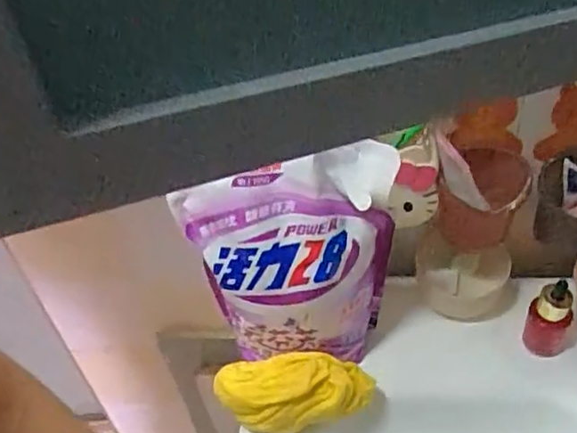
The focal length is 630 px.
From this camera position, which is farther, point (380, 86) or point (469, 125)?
point (469, 125)

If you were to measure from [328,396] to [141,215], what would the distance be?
368 mm

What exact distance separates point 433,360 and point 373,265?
14.0cm

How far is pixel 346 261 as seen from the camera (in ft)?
1.916

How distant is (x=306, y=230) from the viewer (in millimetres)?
576

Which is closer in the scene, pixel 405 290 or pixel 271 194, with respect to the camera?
pixel 271 194

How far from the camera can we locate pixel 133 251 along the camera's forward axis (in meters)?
0.880

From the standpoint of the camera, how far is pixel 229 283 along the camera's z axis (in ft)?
1.993

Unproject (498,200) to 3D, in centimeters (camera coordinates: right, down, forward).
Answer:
(21.1, -1.7, 60.9)

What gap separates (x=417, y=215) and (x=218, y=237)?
208mm

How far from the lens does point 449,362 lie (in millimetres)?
665

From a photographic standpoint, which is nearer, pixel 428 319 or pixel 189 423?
pixel 428 319

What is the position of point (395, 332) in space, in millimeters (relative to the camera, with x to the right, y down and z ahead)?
(120, 131, 691)

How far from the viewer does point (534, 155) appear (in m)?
0.668

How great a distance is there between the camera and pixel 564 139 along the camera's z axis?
64.9 centimetres

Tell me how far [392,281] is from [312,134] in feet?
1.383

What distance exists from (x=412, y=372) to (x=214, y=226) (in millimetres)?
267

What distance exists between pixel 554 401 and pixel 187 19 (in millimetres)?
538

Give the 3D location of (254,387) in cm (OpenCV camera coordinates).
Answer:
(-3.1, 16.0, 59.6)

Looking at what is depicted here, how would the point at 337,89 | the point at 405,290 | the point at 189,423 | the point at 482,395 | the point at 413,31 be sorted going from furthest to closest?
the point at 189,423 → the point at 405,290 → the point at 482,395 → the point at 413,31 → the point at 337,89

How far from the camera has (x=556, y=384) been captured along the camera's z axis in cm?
62.0

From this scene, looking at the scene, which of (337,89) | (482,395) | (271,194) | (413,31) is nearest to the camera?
(337,89)

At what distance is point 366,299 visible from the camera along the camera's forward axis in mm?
619
